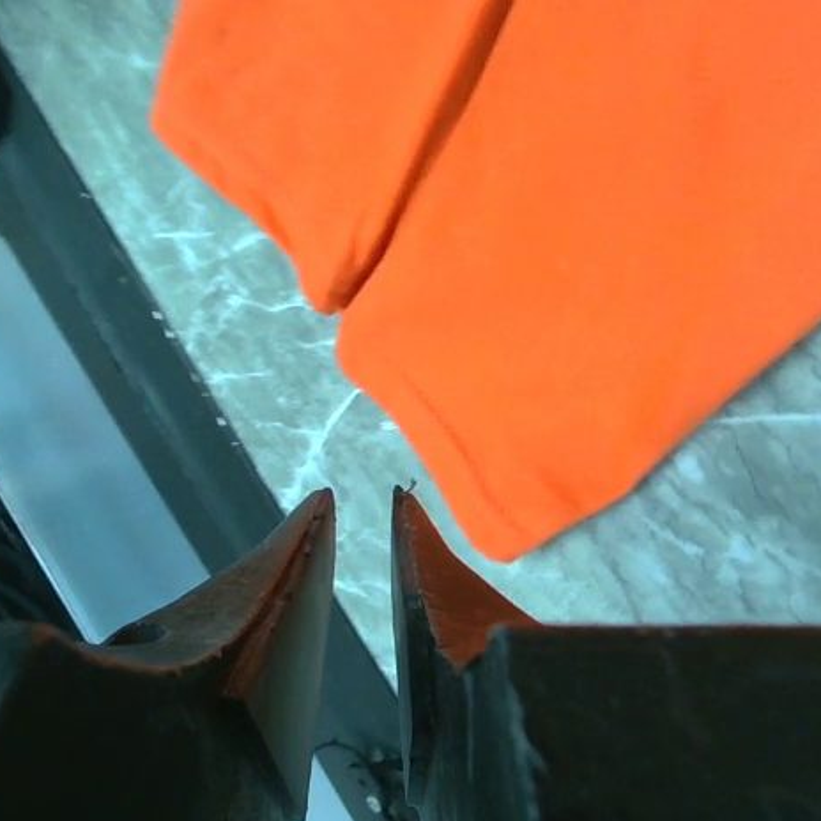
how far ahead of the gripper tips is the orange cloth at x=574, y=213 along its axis Around 7.1cm
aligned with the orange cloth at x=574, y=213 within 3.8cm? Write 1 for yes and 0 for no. 0
